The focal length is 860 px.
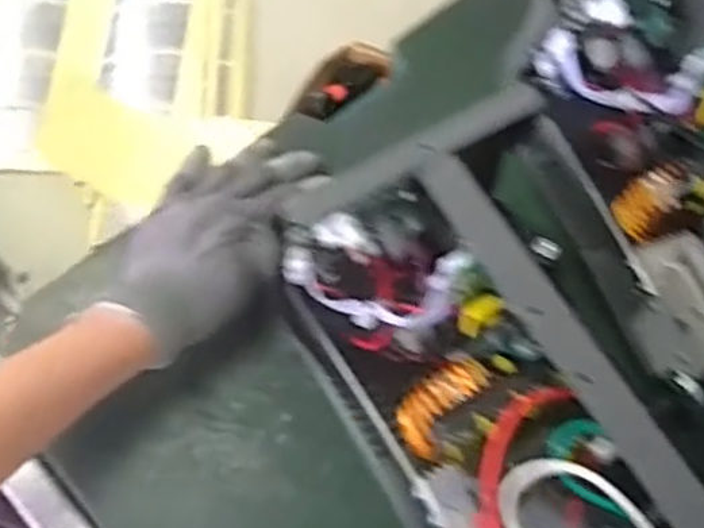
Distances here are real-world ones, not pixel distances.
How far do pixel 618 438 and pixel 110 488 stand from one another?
0.927 feet

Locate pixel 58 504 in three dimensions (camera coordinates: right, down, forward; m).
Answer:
(-0.159, 0.131, 0.480)

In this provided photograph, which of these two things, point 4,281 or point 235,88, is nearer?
point 4,281

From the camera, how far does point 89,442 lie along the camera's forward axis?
491 mm

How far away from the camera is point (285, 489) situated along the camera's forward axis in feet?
1.56

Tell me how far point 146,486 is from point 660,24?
15.35 inches

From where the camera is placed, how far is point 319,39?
28.74 inches

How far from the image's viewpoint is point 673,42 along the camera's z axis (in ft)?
1.59

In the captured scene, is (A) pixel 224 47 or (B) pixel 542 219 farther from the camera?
(A) pixel 224 47

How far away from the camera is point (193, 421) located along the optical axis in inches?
19.50

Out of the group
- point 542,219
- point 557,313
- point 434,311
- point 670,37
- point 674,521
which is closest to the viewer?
point 674,521

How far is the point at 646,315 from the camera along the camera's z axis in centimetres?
48.9

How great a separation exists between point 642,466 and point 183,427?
264mm

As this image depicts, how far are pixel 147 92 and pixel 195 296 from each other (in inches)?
11.15

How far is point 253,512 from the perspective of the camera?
0.47 m

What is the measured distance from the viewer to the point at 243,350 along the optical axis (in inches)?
20.21

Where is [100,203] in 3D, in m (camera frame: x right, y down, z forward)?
(-0.186, -0.045, 0.654)

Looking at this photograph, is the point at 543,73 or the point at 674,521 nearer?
the point at 674,521

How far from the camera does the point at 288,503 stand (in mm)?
472

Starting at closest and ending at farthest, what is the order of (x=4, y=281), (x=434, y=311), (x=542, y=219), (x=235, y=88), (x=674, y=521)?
1. (x=674, y=521)
2. (x=434, y=311)
3. (x=542, y=219)
4. (x=4, y=281)
5. (x=235, y=88)

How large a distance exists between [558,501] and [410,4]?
1.602ft

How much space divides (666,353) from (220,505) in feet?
0.86

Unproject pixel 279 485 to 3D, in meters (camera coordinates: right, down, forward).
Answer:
(-0.040, 0.123, 0.478)
